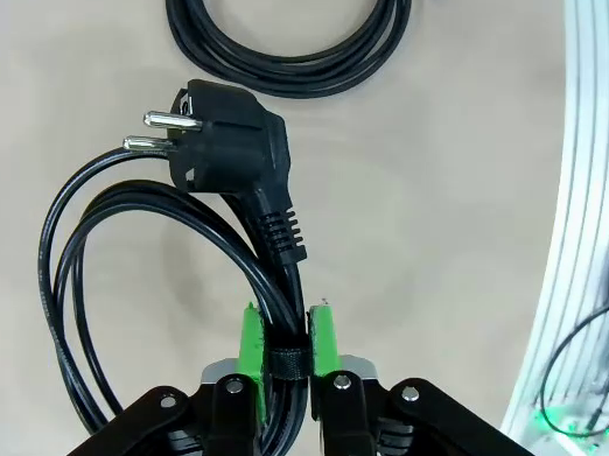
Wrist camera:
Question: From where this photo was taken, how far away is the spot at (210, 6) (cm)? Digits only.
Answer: 23.0

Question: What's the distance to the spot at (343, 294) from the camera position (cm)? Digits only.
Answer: 28.1

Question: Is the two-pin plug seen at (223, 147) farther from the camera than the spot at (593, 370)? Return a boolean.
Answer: False

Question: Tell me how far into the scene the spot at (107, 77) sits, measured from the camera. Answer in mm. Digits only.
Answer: 235

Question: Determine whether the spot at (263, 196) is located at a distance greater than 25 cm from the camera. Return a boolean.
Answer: False

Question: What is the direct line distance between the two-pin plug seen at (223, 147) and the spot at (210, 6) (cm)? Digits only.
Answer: 15.6

